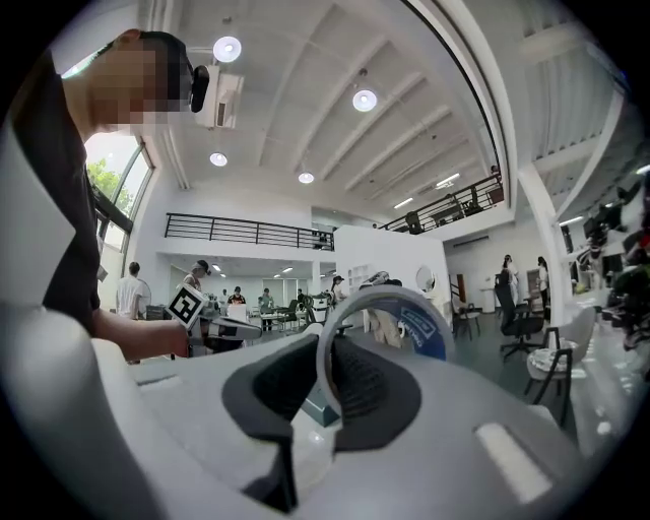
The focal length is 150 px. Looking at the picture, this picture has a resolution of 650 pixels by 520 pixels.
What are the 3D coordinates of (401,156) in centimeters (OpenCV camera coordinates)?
(319.9, -433.1, 534.3)

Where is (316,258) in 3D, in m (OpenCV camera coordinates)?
(-0.366, -0.056, 6.119)

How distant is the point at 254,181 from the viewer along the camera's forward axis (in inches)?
221.08

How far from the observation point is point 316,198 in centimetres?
690.4

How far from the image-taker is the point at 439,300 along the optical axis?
2.818 meters

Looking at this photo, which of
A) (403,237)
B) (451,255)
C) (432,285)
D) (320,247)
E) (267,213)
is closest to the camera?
(432,285)

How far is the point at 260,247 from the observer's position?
510.4 centimetres

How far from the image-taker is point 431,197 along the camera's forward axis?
6999 millimetres

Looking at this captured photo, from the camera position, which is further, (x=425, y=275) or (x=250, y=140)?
(x=250, y=140)

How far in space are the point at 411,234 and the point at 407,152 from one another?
3427 mm

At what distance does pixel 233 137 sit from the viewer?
3.931 metres

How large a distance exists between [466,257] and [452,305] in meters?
2.540

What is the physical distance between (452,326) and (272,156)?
7.933 meters

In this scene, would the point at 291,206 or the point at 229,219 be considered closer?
the point at 229,219

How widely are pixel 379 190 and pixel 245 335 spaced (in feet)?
28.588

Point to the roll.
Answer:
(421,326)

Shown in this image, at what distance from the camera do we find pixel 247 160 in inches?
200.61

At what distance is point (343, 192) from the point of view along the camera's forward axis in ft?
25.322
